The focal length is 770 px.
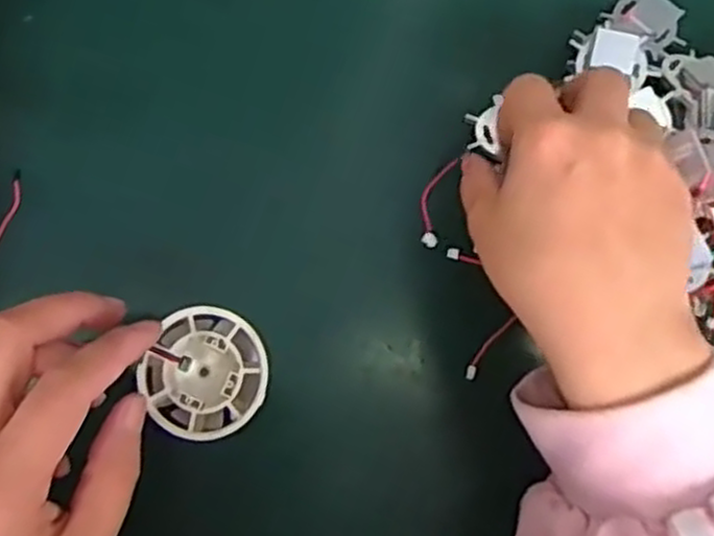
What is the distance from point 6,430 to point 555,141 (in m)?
0.212

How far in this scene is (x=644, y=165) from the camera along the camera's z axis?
0.972 feet

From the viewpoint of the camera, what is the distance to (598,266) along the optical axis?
27.5 centimetres

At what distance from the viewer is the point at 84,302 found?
0.864ft

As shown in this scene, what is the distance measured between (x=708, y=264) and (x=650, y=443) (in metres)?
0.123

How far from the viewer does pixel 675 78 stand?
0.384 m

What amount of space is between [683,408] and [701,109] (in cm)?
16.3

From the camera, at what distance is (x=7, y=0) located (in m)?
0.363

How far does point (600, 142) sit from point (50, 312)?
0.670 ft

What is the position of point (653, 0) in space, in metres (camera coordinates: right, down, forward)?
(0.151, -0.139, 0.404)

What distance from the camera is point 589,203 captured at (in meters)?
0.283

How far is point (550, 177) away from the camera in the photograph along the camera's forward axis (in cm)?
28.8

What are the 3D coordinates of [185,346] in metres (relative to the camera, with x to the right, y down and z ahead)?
(-0.074, 0.032, 0.325)

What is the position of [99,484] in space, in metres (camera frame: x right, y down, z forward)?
(-0.086, 0.071, 0.255)

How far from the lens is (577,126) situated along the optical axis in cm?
29.0

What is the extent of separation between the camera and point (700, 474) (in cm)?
27.1

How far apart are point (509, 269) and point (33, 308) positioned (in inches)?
6.72
